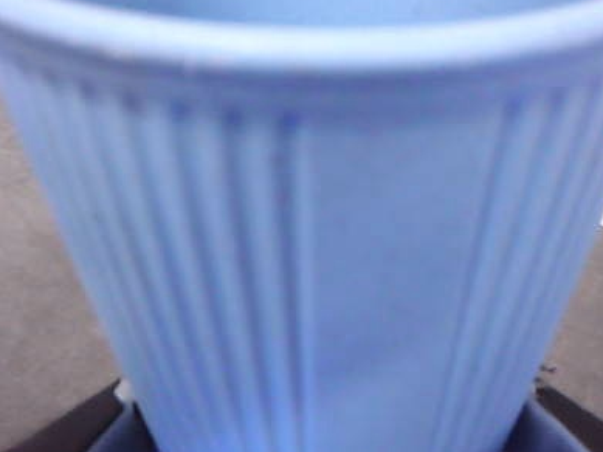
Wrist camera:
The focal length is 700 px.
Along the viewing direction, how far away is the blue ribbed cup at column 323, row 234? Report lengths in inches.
~2.3in
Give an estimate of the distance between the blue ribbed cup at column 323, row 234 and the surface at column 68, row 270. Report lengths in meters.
~0.628m
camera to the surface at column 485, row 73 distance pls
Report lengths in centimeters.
~5.0cm
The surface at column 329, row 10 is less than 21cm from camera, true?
Yep
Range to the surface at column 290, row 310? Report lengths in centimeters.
~6.5cm
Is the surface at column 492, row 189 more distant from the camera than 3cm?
Yep
